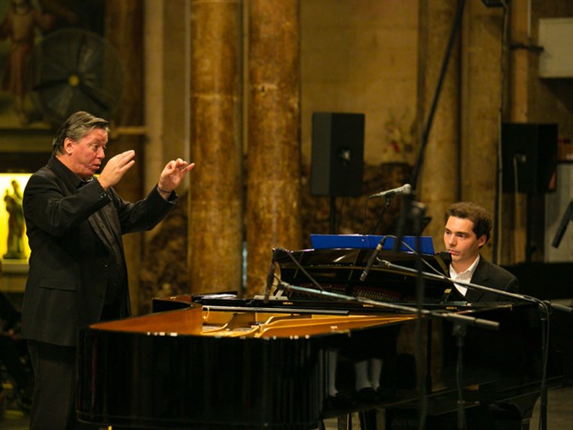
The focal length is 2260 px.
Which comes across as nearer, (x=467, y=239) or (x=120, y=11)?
(x=467, y=239)

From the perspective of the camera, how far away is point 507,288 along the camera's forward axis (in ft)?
33.0

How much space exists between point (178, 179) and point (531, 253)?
10541 mm

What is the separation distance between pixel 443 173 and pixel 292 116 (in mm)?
3592

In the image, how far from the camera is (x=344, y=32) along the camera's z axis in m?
21.7

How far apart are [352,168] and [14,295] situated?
574 cm

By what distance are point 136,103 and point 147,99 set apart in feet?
0.44

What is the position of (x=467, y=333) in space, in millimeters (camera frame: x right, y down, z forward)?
(748, 488, 9329)

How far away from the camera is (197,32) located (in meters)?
18.2

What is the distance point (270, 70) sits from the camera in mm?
17469

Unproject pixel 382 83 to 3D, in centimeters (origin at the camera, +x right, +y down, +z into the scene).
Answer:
(92, -126, 2163)

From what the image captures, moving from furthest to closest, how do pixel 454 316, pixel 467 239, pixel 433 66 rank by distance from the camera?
pixel 433 66, pixel 467 239, pixel 454 316

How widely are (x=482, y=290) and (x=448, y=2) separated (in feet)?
35.8

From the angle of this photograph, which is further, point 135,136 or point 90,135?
point 135,136

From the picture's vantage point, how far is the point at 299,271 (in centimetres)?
1005

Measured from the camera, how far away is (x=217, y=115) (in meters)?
18.2

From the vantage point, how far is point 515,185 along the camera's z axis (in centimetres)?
1922

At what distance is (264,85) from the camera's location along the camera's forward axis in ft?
57.4

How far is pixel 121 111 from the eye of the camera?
21.7 meters

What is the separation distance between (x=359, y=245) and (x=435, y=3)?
11.2 m

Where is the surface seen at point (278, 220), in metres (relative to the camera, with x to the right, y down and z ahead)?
(-0.07, 0.04, 17.61)

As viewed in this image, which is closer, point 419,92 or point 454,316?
point 454,316

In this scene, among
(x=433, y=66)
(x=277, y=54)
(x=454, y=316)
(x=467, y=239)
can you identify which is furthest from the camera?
(x=433, y=66)
